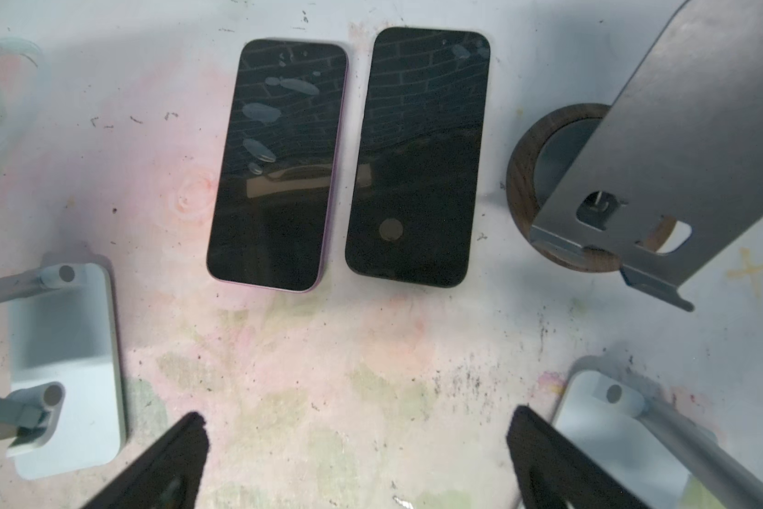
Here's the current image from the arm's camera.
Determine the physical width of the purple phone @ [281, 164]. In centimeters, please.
7.0 cm
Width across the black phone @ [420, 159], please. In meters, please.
0.071 m
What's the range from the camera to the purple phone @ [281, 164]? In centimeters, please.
19.2 cm
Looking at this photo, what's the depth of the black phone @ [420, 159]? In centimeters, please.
18.7 cm
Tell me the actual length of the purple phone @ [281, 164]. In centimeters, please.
14.8 cm
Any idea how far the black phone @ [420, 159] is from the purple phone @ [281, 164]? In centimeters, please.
8.5 cm
